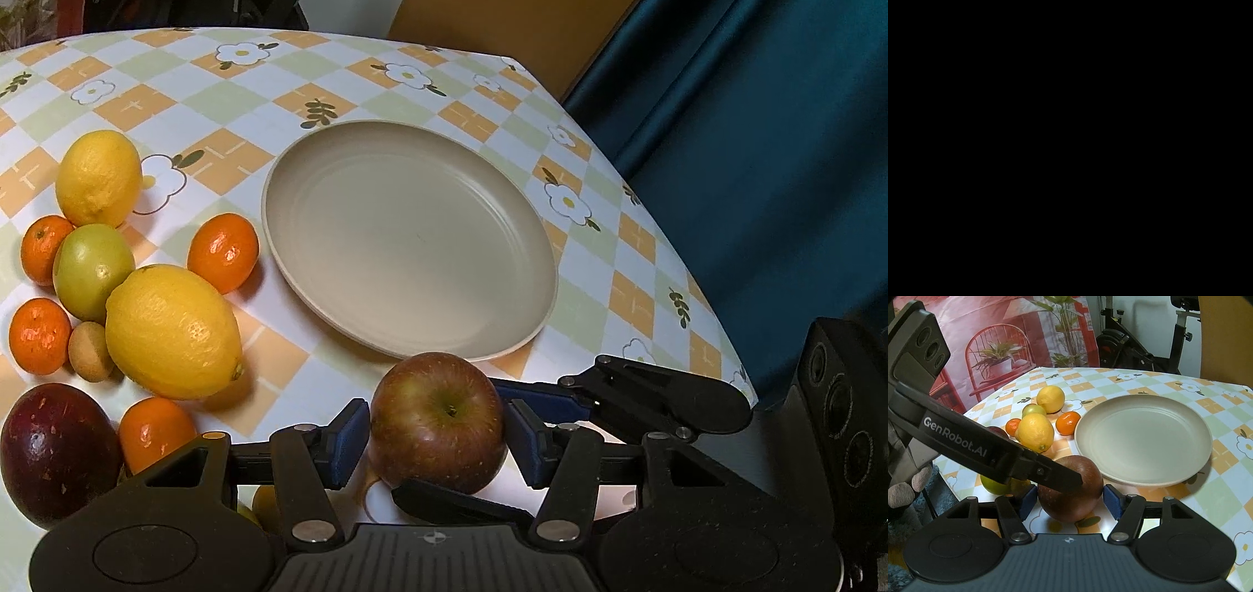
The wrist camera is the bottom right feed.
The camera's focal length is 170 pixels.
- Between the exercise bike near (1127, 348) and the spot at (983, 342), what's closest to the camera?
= spot at (983, 342)
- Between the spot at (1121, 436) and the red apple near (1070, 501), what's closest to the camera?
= red apple near (1070, 501)
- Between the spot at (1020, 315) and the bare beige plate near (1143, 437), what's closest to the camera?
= bare beige plate near (1143, 437)
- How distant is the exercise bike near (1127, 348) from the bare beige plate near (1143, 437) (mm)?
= 1063
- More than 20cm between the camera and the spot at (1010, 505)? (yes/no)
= no
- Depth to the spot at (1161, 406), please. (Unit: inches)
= 10.1
